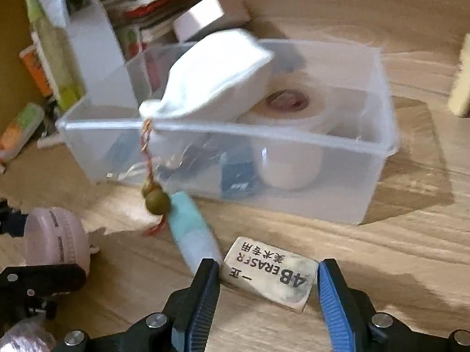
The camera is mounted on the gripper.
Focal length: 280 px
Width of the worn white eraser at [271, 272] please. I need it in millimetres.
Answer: 22 millimetres
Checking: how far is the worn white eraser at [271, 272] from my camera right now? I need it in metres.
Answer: About 0.114 metres.
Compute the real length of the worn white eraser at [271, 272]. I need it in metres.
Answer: around 0.039 metres
